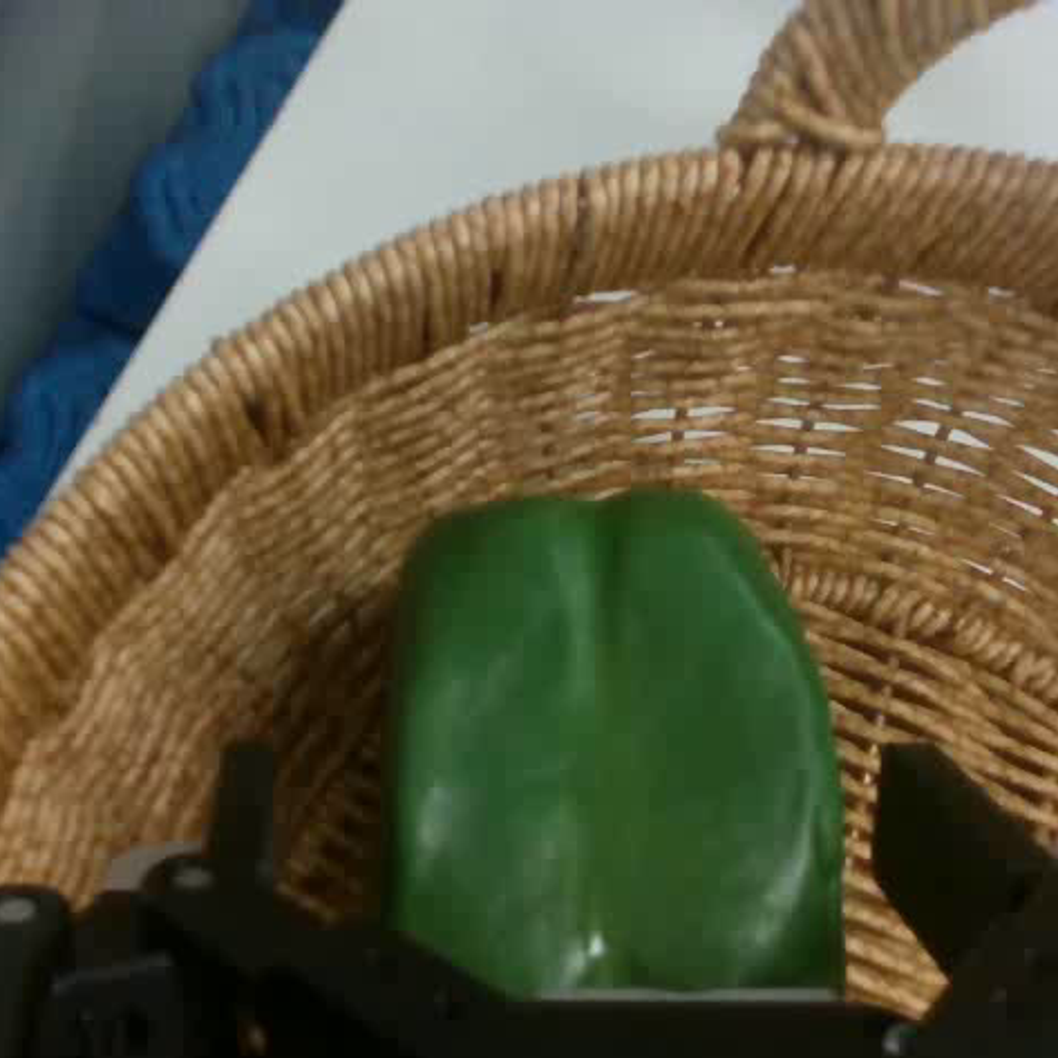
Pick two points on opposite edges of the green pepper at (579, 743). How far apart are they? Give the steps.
Real span: about 5.7 cm
Edge pixels: (393, 745), (834, 741)
Apparent span = sqrt((834 - 393)^2 + (745 - 741)^2) = 441 px
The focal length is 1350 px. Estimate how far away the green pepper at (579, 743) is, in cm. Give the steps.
Depth = focal length * real span / apparent span = 1350 * 5.7 / 441 = 17.4 cm
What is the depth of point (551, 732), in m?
0.176
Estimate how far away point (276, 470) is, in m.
0.209
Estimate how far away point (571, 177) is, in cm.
19.5
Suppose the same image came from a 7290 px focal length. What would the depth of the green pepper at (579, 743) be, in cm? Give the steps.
Depth = focal length * real span / apparent span = 7290 * 5.7 / 441 = 94.2 cm
